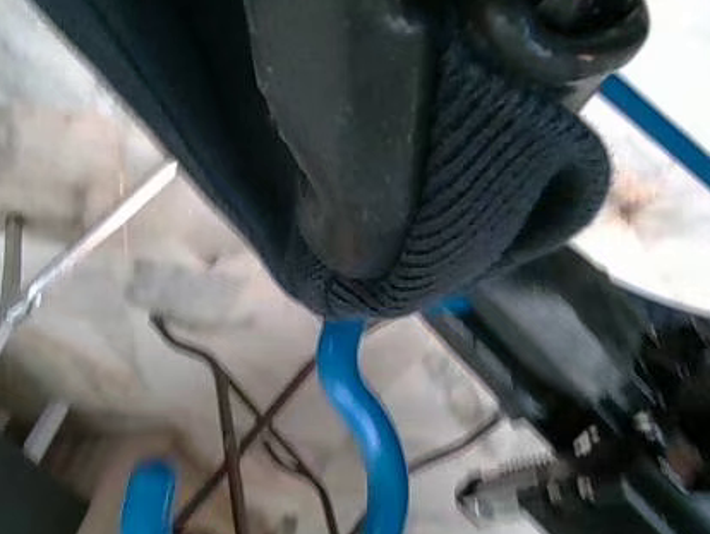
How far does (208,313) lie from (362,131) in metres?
1.276

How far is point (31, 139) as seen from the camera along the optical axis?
111.6 cm

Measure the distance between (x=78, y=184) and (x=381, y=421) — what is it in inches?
44.02

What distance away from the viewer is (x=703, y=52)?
0.847 metres

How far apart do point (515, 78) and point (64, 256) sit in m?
1.028

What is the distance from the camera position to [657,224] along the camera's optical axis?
3.347 ft

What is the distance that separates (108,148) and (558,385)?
1.031 m

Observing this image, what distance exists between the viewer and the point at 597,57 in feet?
0.247

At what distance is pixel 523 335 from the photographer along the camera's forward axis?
0.614 feet

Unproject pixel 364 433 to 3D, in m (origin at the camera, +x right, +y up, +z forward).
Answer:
(0.002, -0.038, 0.154)

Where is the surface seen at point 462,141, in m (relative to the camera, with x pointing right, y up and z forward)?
(0.012, 0.014, 0.077)

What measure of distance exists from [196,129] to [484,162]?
4.3 cm

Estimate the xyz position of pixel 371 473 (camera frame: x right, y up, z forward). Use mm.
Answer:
(4, -47, 154)

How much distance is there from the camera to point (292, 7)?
7.5 cm

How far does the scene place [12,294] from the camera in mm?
1034

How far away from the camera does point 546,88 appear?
7.5 cm

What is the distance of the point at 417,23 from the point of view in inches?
2.84
